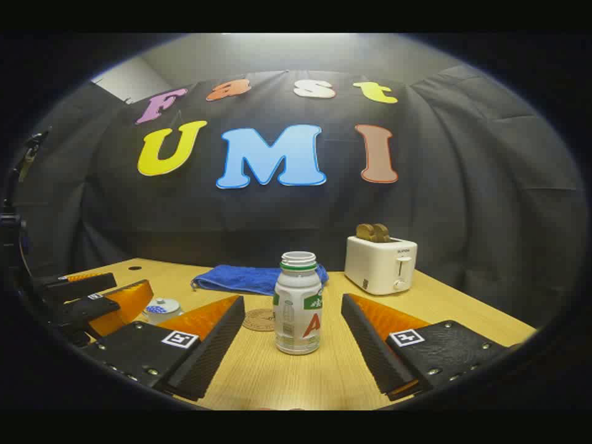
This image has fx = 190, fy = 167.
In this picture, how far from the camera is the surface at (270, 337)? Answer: 24 cm
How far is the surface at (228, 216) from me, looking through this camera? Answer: 61 cm
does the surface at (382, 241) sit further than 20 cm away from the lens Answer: Yes
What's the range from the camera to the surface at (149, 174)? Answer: 55 cm
